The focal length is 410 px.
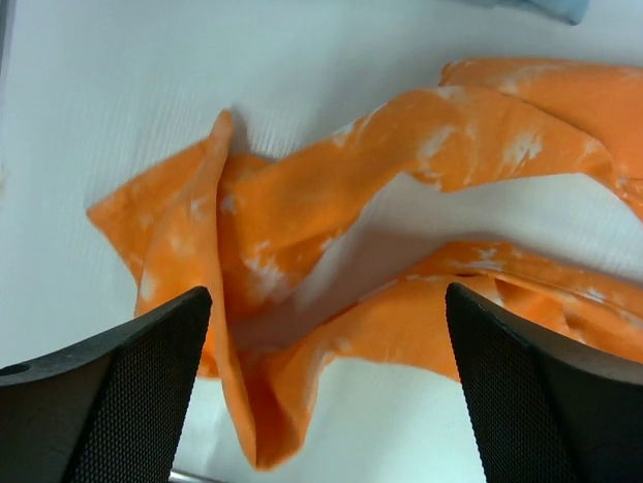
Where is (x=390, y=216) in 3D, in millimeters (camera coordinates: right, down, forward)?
(53, -19, 312)

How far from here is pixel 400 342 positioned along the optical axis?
0.30m

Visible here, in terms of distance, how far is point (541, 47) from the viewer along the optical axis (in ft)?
0.92

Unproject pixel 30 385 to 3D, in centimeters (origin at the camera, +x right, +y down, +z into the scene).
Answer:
(-4.5, 2.2, 6.3)

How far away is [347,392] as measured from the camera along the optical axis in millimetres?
350

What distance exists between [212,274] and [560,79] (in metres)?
0.24

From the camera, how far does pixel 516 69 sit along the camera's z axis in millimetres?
244

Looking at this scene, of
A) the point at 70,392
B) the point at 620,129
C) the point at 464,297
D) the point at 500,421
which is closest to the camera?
the point at 70,392

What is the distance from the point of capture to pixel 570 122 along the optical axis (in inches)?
9.84

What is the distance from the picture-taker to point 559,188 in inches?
11.93

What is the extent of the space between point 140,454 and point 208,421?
0.30 metres

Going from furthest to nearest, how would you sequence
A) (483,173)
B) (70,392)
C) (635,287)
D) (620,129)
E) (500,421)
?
(635,287)
(620,129)
(483,173)
(500,421)
(70,392)

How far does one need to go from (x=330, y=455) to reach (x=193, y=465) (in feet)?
0.42

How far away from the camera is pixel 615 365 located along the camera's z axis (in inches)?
2.96

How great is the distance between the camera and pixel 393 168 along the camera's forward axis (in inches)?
9.17

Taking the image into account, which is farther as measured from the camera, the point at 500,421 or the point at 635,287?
the point at 635,287

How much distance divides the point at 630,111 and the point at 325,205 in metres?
0.21

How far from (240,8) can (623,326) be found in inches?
13.92

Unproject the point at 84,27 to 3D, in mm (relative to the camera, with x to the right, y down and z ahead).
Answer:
(-169, -152, 288)

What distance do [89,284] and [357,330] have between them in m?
0.22

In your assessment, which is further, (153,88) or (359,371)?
(359,371)

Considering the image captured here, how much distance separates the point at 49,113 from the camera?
0.994 ft

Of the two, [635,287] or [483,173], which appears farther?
[635,287]
